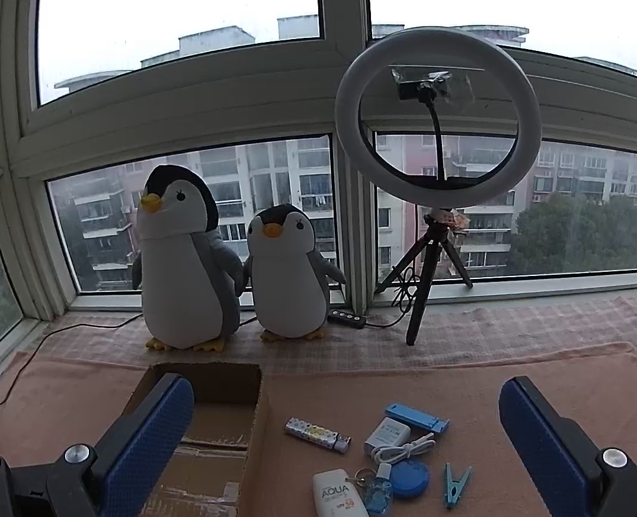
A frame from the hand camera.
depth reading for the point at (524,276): 26.3 inches
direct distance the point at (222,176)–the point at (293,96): 8.0 inches
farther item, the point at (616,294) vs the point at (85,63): The point at (616,294)
